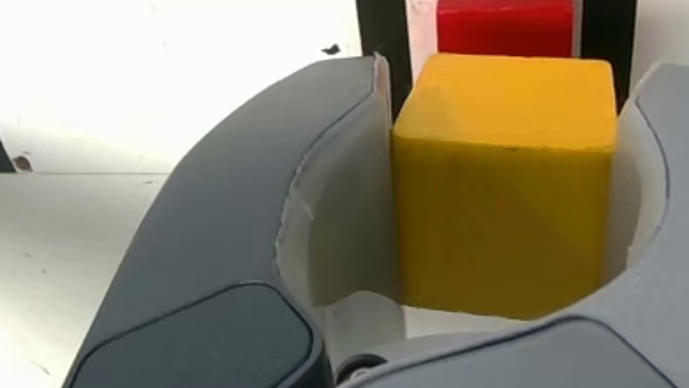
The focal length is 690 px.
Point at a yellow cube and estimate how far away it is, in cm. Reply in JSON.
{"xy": [504, 140], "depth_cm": 11.6}
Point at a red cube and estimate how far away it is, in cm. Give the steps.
Position in the image: (504, 11)
Endpoints: (437, 11), (573, 11)
Span in the image = 573 − 437 = 136 px
Actual span ≈ 4.0 cm
Distance from the camera = focal length × actual span / span in the image = 690 × 4.0 / 136 = 20.3 cm
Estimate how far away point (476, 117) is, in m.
0.12
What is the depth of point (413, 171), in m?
0.12
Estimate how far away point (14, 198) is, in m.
0.32
